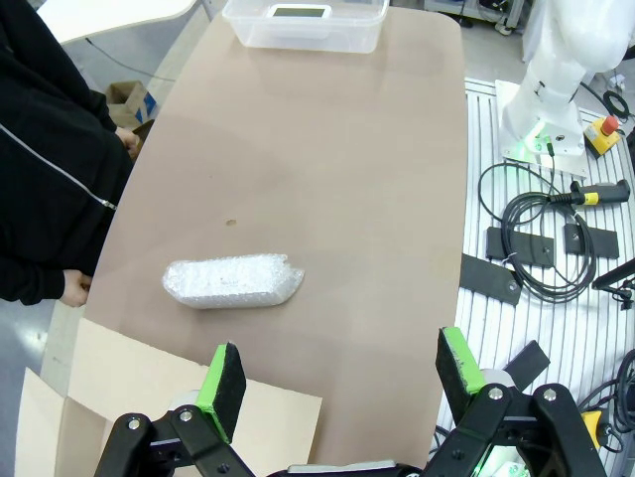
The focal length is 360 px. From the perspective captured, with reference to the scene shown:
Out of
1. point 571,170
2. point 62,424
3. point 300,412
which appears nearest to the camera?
point 300,412

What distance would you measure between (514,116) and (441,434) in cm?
66.4

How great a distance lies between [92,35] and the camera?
84.9cm

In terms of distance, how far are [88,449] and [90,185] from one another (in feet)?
1.58

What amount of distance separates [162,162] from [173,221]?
13.0 cm

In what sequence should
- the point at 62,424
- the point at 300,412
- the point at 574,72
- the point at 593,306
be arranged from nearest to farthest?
1. the point at 300,412
2. the point at 62,424
3. the point at 574,72
4. the point at 593,306

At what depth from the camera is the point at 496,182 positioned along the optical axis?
2.254ft

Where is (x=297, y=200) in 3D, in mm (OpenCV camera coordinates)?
(-31, -66, 558)

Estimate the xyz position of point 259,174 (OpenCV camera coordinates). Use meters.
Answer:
(-0.095, -0.112, 0.582)

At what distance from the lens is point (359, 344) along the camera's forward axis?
0.48 metres

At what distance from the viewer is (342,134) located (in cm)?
59.0

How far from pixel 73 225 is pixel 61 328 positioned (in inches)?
53.79

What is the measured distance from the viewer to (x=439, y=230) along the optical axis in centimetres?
51.7

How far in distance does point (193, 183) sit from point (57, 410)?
437mm

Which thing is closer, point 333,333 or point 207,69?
point 333,333

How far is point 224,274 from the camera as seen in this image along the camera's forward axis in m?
0.45

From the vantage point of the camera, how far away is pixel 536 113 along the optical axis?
0.61 meters

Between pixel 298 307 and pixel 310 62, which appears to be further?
pixel 310 62

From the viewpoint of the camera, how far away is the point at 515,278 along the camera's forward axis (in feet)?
1.98

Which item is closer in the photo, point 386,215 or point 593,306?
point 386,215

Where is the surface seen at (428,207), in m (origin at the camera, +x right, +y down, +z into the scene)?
(0.170, -0.054, 0.530)

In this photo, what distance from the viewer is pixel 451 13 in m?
1.82

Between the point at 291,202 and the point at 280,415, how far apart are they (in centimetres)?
32.3
